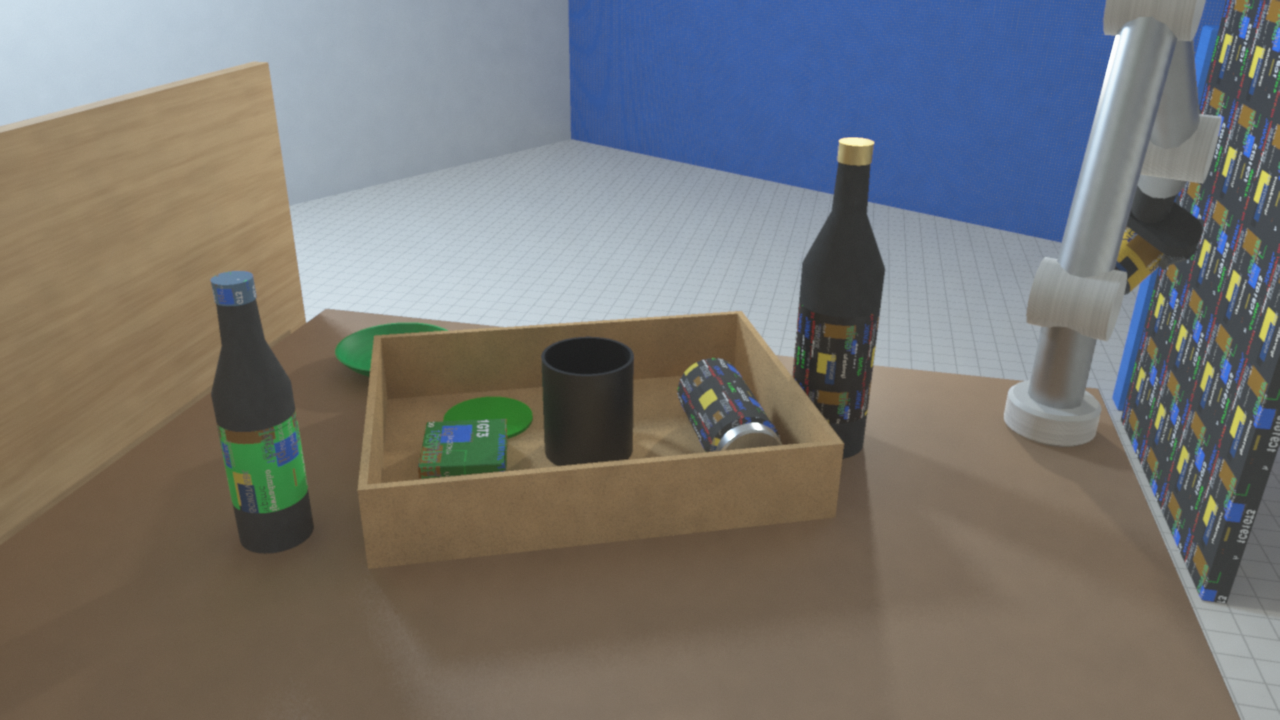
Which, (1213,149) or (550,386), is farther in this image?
(1213,149)

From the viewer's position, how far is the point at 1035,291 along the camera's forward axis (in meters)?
0.944

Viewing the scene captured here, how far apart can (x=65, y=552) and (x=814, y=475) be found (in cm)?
62.6

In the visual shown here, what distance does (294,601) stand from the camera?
754mm

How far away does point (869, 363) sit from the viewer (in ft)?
3.030

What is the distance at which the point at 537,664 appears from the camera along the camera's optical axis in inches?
27.37

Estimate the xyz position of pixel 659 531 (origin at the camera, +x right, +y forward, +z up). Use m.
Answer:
(0.017, 0.833, -0.146)

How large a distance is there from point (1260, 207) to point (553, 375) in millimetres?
1398

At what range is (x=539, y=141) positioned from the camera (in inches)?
190.03

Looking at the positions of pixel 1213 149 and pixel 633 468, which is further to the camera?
pixel 1213 149

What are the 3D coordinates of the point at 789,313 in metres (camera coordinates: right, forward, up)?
(0.447, 2.927, 0.139)

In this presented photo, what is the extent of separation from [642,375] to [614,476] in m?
0.310

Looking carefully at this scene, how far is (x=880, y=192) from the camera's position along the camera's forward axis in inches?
156.15

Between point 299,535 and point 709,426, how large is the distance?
0.368 metres

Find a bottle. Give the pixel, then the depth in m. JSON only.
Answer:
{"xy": [257, 425], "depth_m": 0.759}

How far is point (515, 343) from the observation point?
1.053 m

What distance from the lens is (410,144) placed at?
13.911ft

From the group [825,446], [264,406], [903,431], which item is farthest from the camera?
[903,431]
